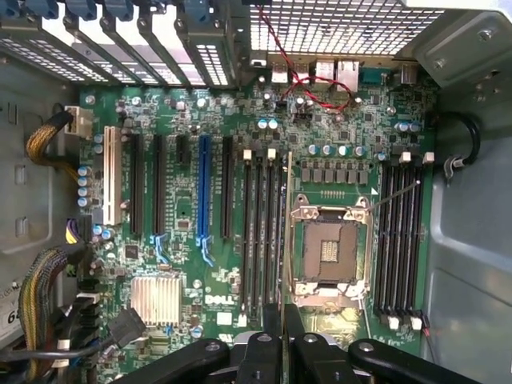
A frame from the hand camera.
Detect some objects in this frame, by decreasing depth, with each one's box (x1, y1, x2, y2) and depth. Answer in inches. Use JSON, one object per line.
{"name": "black memory slot", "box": [240, 162, 252, 310], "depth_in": 11.4}
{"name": "black memory slot", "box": [395, 167, 414, 316], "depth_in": 11.4}
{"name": "green motherboard", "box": [80, 69, 437, 382], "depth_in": 11.3}
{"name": "black memory slot", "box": [374, 164, 392, 315], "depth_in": 11.3}
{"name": "black memory slot", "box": [272, 160, 286, 290], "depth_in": 11.3}
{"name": "black memory slot", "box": [262, 162, 279, 305], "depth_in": 11.3}
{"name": "silver metal heatsink", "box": [130, 277, 182, 326], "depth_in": 11.2}
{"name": "black memory slot", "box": [385, 167, 402, 314], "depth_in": 11.2}
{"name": "black memory slot", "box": [221, 136, 234, 238], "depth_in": 11.1}
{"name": "blue expansion slot", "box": [196, 135, 213, 266], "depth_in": 11.1}
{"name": "black memory slot", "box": [130, 134, 145, 236], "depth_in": 11.1}
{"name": "black memory slot", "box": [153, 134, 167, 234], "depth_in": 11.0}
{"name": "black memory slot", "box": [407, 168, 424, 311], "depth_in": 11.0}
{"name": "white expansion slot", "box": [103, 126, 122, 225], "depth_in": 10.7}
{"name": "black cable", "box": [441, 112, 481, 166], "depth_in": 9.0}
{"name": "black cable", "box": [0, 337, 115, 362], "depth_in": 8.4}
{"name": "multicolored cable bundle", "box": [18, 241, 86, 382], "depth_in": 8.3}
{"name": "red wire", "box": [257, 6, 353, 111], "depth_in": 7.5}

